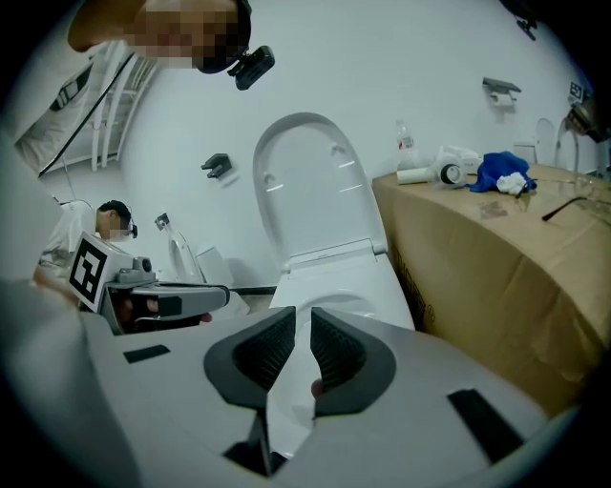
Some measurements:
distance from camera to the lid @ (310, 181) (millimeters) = 466
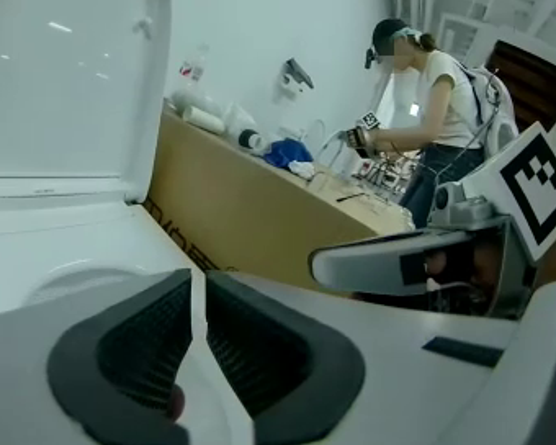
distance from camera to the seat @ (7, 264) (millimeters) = 201
